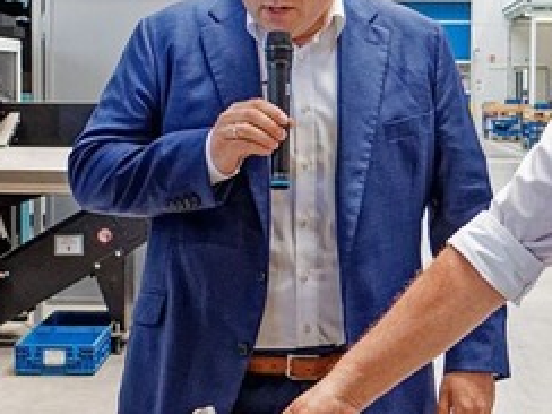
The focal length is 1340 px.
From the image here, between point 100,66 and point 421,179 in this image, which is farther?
point 100,66

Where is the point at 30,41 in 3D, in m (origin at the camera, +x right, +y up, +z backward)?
(-1.25, 0.84, -6.86)

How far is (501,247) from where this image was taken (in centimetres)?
174

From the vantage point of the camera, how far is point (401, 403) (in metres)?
1.93

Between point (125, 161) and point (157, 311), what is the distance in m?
0.22

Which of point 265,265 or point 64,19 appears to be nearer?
point 265,265

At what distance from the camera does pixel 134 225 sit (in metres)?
6.01

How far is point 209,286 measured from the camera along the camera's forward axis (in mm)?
1899

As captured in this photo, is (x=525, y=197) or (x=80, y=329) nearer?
(x=525, y=197)

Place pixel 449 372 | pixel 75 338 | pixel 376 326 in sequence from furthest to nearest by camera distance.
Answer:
pixel 75 338 → pixel 449 372 → pixel 376 326

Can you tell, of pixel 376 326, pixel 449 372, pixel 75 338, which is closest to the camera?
pixel 376 326

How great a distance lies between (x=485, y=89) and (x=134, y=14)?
18.4 meters

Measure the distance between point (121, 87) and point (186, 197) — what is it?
0.85ft

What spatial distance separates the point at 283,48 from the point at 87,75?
15.9 feet

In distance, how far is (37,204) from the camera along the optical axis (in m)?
7.45

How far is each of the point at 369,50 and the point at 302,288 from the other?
36 centimetres

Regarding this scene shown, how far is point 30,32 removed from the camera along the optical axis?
6.84 m

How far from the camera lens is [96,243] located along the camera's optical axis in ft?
19.8

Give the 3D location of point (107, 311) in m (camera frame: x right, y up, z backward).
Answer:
(-0.82, -0.51, -6.57)

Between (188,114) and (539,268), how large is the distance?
563 millimetres

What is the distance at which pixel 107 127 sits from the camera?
2009mm

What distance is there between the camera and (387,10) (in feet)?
6.65

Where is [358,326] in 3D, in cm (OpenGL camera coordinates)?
(12, -17, -188)
